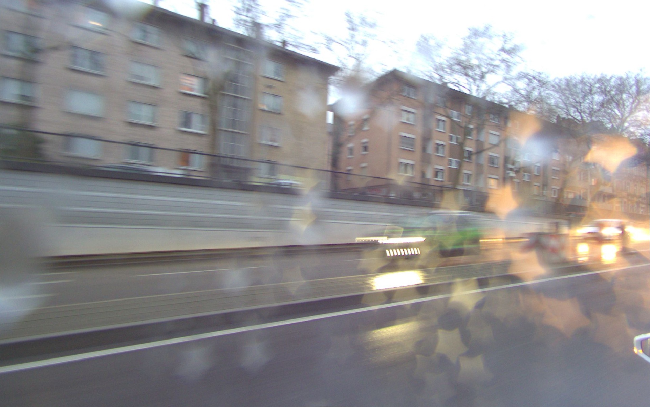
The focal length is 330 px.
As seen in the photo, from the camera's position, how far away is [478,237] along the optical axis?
10431mm

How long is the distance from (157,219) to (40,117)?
636 inches

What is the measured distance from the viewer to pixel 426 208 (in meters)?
18.5

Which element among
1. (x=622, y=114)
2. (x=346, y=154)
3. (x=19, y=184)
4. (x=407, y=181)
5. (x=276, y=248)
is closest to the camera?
(x=622, y=114)

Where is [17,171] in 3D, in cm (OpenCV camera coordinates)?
(-933, -99, 1002)

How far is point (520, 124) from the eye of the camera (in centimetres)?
926

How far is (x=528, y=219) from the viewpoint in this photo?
30.3 ft

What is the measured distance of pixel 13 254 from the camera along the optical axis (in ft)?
33.0

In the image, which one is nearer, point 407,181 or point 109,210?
point 109,210

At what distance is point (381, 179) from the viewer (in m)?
36.1

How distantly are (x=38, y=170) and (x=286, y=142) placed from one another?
66.2 feet

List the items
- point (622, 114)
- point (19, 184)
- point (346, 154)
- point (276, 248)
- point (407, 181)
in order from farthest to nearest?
point (346, 154), point (407, 181), point (276, 248), point (19, 184), point (622, 114)

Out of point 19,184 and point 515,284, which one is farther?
point 19,184

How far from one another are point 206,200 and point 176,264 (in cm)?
246

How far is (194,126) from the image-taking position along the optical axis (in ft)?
84.1

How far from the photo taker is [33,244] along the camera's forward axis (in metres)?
10.2

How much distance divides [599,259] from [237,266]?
11938mm

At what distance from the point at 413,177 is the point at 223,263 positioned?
27.8 metres

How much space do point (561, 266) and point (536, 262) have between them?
0.59 metres

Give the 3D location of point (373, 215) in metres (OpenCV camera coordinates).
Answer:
(2.32, 0.45, 16.80)

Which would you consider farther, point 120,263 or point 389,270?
point 120,263

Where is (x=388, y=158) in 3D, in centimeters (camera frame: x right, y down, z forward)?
(641, -483, 3526)

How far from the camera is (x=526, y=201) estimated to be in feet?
30.2
